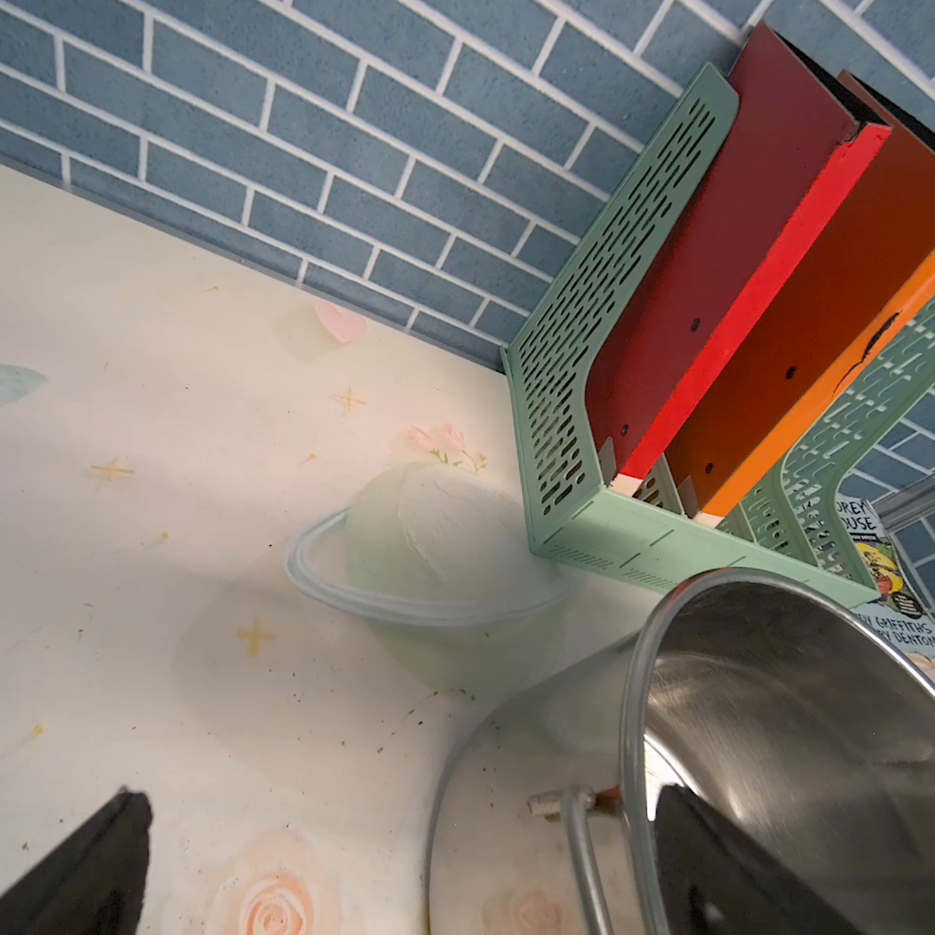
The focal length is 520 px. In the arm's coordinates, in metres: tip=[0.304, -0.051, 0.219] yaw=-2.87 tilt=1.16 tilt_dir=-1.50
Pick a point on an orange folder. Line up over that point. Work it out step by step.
Orange folder: pixel (926, 206)
Going straight down, the gripper lands at: (214, 876)
Gap right in the image ≈ 0.258 m
Gap up in the image ≈ 0.263 m
Image right, in the arm's axes = (cos(yaw), sin(yaw)) = (cos(-2.87), sin(-2.87)) = (-0.963, -0.268)
Image up, in the arm's axes = (-sin(yaw), cos(yaw)) = (0.268, -0.963)
Move = gap right · image right + gap up · image up = 0.258 · (-0.963, -0.268) + 0.263 · (0.268, -0.963) = (-0.178, -0.322) m
New position = tip + move = (0.304, -0.051) + (-0.178, -0.322) = (0.126, -0.373) m
Length of the move = √((-0.178)² + (-0.322)²) = 0.368 m
Already lined up (within 0.02 m)? 0.368 ≥ 0.02, so no
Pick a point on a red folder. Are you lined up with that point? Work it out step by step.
Red folder: pixel (806, 138)
Going straight down, the gripper lands at: (214, 876)
Gap right in the image ≈ 0.188 m
Gap up in the image ≈ 0.282 m
Image right, in the arm's axes = (cos(yaw), sin(yaw)) = (cos(-2.87), sin(-2.87)) = (-0.963, -0.268)
Image up, in the arm's axes = (-sin(yaw), cos(yaw)) = (0.268, -0.963)
Move = gap right · image right + gap up · image up = 0.188 · (-0.963, -0.268) + 0.282 · (0.268, -0.963) = (-0.105, -0.322) m
New position = tip + move = (0.304, -0.051) + (-0.105, -0.322) = (0.199, -0.373) m
Length of the move = √((-0.105)² + (-0.322)²) = 0.339 m
Lined up (within 0.02 m)? 0.339 ≥ 0.02, so no
